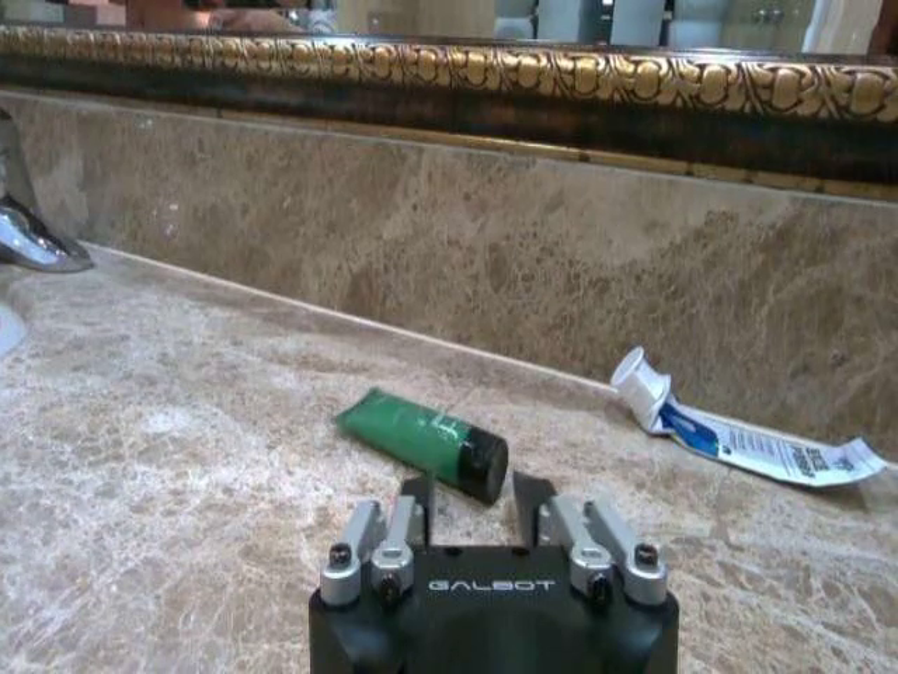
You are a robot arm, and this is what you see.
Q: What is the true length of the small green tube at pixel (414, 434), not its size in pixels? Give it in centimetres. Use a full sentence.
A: The physical length of the small green tube at pixel (414, 434) comes to roughly 9.3cm.
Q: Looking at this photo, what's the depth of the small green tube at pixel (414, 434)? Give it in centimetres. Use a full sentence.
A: The scene depth at the small green tube at pixel (414, 434) is 24.1cm.
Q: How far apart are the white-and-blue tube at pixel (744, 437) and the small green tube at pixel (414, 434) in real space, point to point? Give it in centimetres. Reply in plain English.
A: Straight-line distance, the white-and-blue tube at pixel (744, 437) to the small green tube at pixel (414, 434): 22.4cm.
